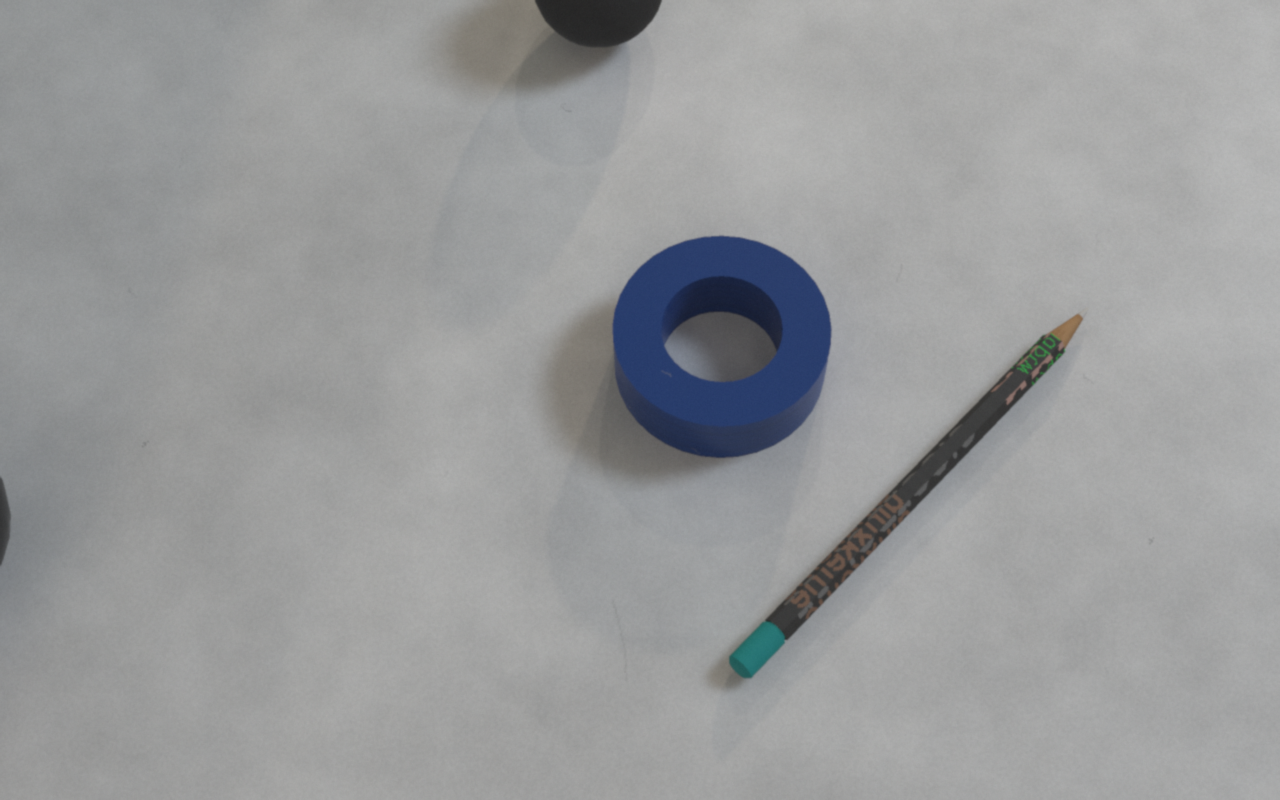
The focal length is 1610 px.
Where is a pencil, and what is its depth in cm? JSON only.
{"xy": [900, 501], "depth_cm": 41.1}
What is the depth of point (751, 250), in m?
0.433
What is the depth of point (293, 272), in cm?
45.4
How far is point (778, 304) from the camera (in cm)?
42.5
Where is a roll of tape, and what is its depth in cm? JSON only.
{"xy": [728, 289], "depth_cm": 43.5}
